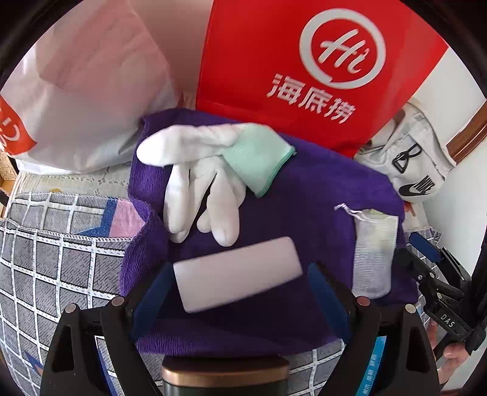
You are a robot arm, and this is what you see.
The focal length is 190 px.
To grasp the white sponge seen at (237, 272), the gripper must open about 30 mm.
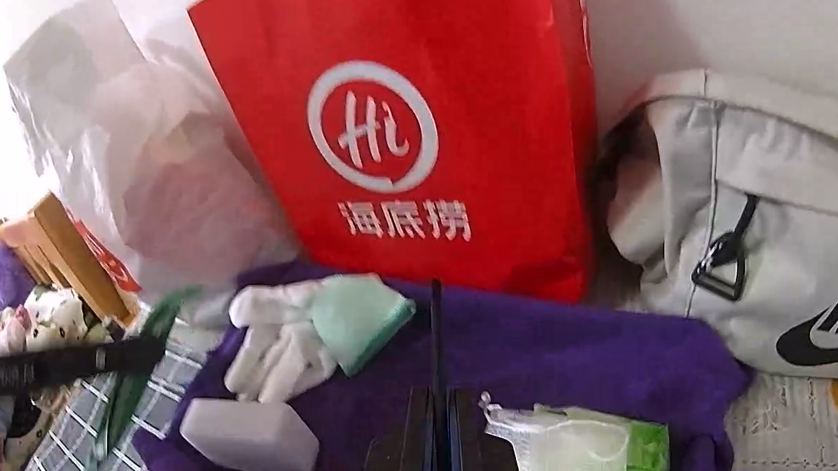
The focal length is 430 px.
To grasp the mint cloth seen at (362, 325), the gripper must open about 66 mm.
